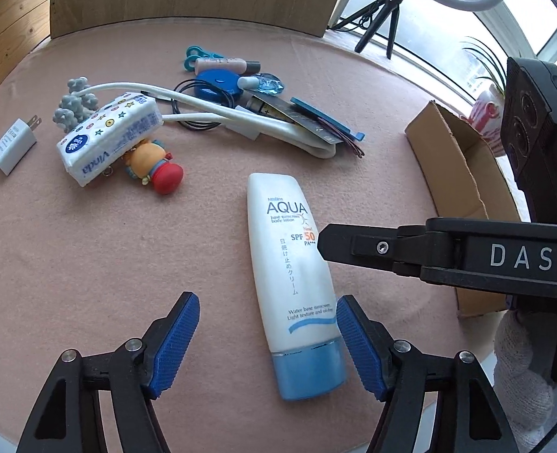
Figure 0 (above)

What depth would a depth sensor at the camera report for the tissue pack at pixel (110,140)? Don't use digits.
five inches
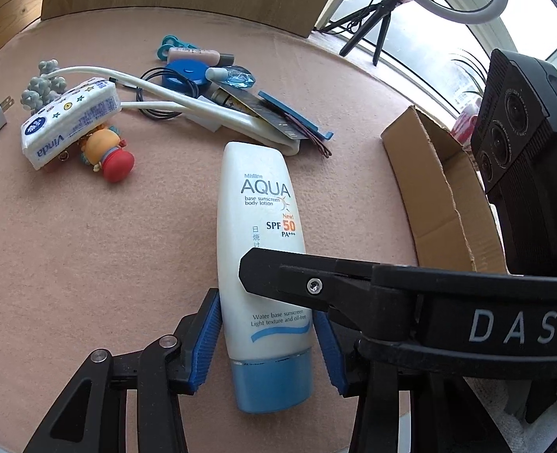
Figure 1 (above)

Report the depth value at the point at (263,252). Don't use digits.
four inches
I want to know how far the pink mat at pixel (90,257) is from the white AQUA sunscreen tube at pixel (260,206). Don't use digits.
four inches
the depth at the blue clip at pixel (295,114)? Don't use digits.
eight inches
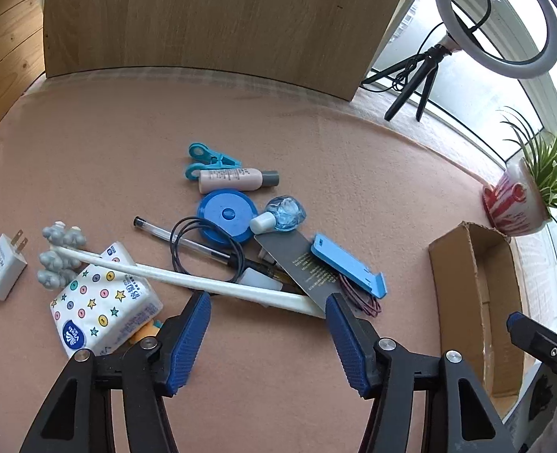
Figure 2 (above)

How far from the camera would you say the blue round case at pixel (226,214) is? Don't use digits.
seven inches
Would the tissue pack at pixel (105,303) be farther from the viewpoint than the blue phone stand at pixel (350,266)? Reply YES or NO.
NO
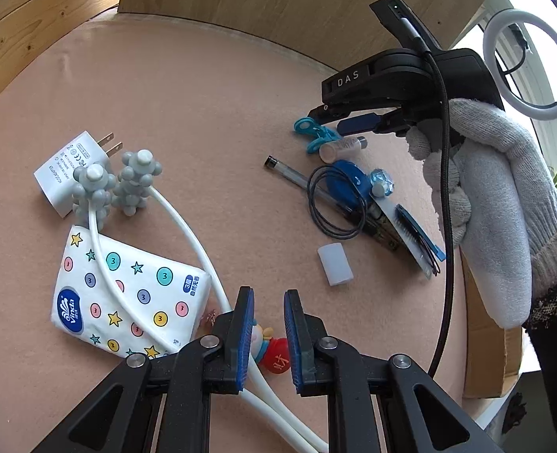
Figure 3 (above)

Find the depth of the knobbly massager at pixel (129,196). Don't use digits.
five inches
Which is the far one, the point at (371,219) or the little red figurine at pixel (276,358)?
the point at (371,219)
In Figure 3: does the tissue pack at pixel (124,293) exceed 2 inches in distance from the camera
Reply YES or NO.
YES
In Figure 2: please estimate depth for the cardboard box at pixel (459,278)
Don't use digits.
eight inches
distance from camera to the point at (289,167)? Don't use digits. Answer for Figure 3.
eight inches
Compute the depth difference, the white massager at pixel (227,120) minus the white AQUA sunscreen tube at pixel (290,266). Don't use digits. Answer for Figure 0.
two inches
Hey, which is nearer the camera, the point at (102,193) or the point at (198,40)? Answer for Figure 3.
the point at (102,193)
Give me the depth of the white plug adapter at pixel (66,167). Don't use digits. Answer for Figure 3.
four inches
